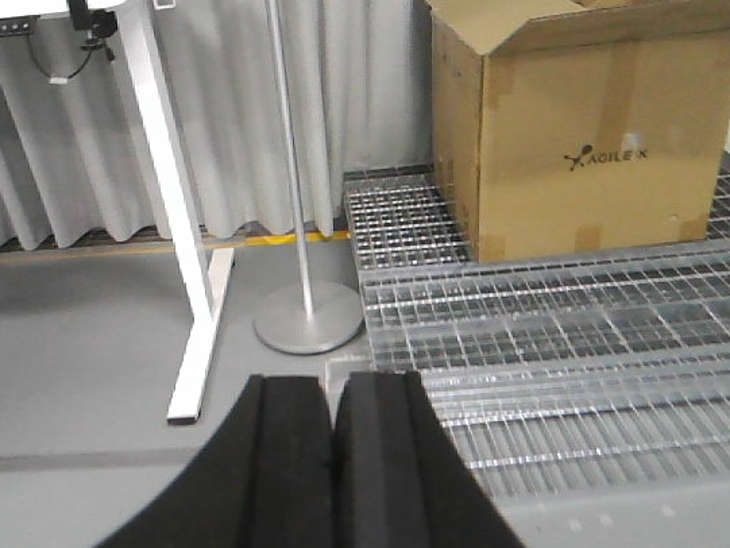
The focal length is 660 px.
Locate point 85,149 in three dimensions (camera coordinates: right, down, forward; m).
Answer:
(-0.765, -0.342, 1.788)

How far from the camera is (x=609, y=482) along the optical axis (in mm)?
1197

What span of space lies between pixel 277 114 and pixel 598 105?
0.856m

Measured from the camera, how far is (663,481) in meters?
1.199

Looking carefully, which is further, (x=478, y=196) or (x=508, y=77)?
(x=478, y=196)

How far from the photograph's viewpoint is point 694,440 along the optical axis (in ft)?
4.119

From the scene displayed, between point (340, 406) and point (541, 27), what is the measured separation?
1.047 m

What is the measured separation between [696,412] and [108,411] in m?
1.173

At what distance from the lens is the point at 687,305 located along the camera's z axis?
1.364m

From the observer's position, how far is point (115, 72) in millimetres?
1689

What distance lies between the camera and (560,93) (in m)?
1.228

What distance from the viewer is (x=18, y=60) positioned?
166.2 centimetres

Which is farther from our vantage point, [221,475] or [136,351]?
[136,351]

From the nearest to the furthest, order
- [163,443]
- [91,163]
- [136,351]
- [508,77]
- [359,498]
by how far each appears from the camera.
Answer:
[359,498]
[508,77]
[163,443]
[136,351]
[91,163]

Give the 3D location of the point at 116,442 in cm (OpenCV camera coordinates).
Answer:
(-49.7, 33.6, 133.0)

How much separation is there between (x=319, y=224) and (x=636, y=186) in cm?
89.6

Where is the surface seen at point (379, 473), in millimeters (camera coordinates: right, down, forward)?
(2, 28, 97)

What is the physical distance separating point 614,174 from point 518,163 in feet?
0.647

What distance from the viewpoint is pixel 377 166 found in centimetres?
201.4

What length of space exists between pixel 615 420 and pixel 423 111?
3.352ft

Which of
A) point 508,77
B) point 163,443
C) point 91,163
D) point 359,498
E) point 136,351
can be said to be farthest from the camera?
point 91,163

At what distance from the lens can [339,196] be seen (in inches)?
77.55

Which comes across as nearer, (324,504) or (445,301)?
(324,504)
